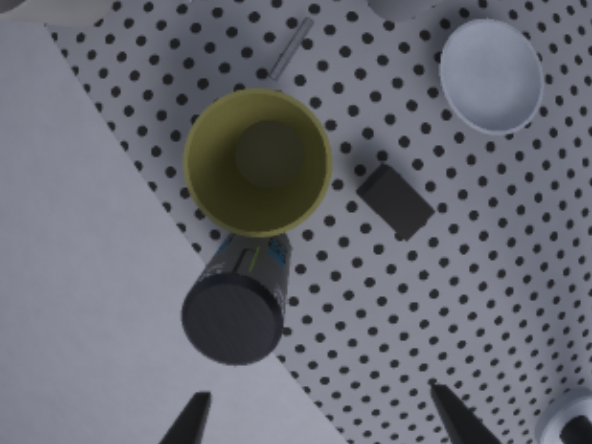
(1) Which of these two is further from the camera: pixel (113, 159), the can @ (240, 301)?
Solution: Of pixel (113, 159) and the can @ (240, 301), the more distant from the viewpoint is pixel (113, 159).
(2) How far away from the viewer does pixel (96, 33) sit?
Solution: Measured from the camera, pixel (96, 33) is 289 mm away.
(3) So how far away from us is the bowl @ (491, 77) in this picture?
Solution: The distance from the camera to the bowl @ (491, 77) is 289 mm.
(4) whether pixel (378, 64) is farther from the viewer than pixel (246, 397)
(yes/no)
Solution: No.
